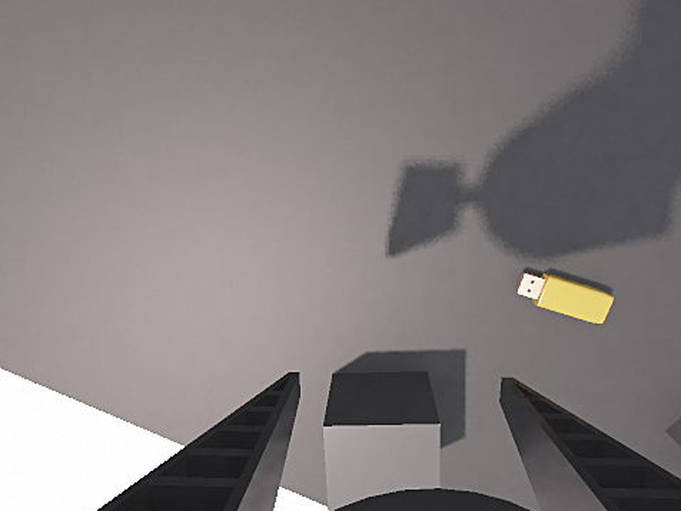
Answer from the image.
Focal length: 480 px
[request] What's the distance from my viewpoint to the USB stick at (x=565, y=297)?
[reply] About 0.255 metres
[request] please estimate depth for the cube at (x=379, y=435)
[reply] About 0.229 metres
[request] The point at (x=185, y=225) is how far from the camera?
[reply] About 0.271 metres
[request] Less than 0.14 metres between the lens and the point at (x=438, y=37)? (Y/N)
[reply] N
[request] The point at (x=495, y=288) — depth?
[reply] About 0.267 metres
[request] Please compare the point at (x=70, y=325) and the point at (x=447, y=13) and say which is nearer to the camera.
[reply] The point at (x=447, y=13)
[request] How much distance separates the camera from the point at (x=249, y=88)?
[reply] About 0.253 metres
